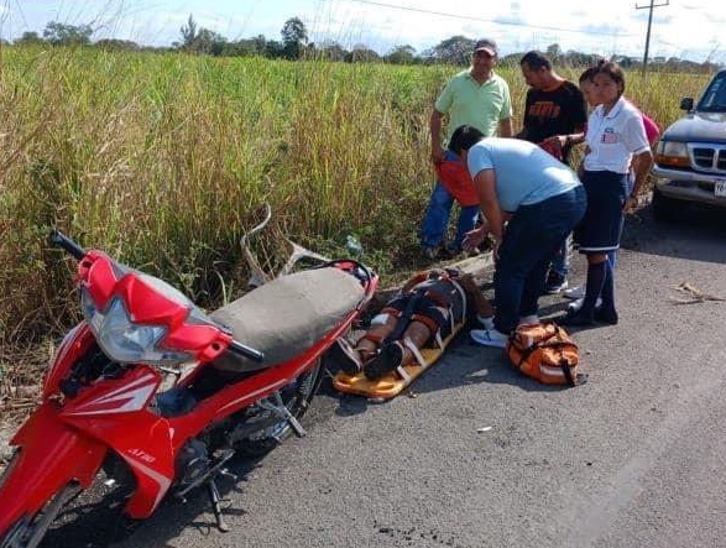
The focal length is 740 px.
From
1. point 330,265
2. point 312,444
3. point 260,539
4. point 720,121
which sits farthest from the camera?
point 720,121

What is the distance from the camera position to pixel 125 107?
214 inches

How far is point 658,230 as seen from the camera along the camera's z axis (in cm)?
846

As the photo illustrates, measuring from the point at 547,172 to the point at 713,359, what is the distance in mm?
1618

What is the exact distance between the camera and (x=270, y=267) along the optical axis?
5.75 metres

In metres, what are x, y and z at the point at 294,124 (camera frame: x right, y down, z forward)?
(-0.58, -1.28, 6.38)

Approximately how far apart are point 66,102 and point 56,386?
3011mm

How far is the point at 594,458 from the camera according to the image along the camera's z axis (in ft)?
11.8

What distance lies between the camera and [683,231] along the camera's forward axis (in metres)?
8.39

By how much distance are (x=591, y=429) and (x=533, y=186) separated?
1.57 m

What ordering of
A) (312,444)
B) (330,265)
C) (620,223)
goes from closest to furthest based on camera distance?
(312,444) → (330,265) → (620,223)

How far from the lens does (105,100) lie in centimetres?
537

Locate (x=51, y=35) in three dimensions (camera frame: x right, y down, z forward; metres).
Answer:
(-2.26, -1.73, 5.42)

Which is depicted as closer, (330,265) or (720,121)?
(330,265)

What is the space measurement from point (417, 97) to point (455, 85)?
7.08ft

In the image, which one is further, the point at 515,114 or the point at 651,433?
the point at 515,114

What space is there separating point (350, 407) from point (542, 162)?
6.49 ft

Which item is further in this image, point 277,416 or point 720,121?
point 720,121

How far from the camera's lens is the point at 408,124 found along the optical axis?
312 inches

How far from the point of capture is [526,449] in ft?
12.0

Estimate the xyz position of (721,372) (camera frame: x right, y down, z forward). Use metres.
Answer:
(2.21, 0.61, 4.56)

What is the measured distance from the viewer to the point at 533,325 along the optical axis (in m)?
4.67

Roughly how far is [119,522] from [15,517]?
755 mm
